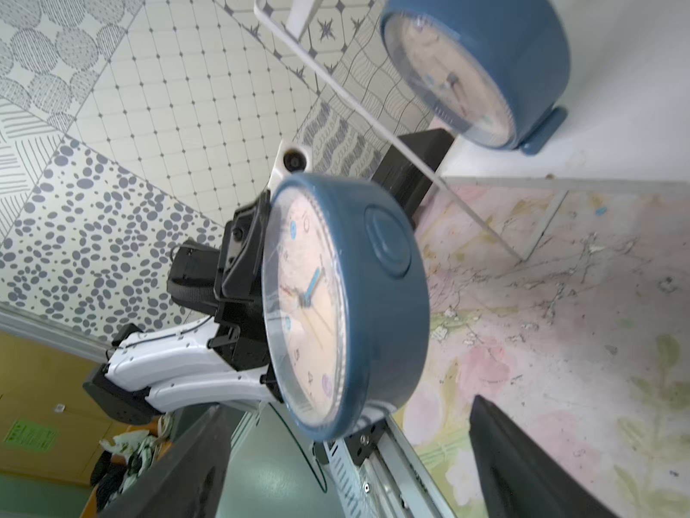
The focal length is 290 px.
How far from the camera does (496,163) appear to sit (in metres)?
0.221

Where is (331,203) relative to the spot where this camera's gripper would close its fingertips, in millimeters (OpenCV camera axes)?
(-7, -69, 16)

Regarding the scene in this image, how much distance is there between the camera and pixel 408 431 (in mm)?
370

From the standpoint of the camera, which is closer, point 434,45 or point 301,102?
point 434,45

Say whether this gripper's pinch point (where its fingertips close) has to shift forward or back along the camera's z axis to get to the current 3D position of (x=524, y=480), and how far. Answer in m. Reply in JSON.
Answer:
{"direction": "back", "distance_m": 0.027}

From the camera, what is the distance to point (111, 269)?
0.596m

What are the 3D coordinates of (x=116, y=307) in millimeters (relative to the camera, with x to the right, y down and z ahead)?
(-481, 95, 616)

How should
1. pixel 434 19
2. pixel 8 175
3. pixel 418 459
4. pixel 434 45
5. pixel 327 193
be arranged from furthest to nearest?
pixel 8 175, pixel 418 459, pixel 434 45, pixel 434 19, pixel 327 193

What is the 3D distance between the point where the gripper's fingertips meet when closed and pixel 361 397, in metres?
0.011

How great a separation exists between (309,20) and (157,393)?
0.452 metres

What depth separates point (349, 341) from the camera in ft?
0.327

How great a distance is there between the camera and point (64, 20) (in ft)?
1.598

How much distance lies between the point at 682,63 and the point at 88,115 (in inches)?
29.92

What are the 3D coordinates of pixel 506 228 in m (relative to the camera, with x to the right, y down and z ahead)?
(0.218, -0.039, 0.389)

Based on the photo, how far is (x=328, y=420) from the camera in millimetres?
117

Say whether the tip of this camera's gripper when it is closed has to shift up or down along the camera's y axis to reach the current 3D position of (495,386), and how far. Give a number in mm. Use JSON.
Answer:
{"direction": "down", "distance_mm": 78}

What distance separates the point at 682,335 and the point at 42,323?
0.925 m

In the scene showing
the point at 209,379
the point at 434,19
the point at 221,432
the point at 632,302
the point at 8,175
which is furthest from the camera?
the point at 8,175

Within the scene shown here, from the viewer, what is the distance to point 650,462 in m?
0.203

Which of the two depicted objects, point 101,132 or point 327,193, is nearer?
point 327,193

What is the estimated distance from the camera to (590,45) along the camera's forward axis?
0.198m

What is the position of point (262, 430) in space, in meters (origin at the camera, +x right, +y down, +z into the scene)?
(-0.192, 0.371, 0.685)

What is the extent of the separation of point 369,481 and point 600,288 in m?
0.338

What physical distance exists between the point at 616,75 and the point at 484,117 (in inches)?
2.89

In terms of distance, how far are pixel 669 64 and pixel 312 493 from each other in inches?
22.57

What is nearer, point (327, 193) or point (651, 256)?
point (327, 193)

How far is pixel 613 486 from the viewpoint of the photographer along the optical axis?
212 mm
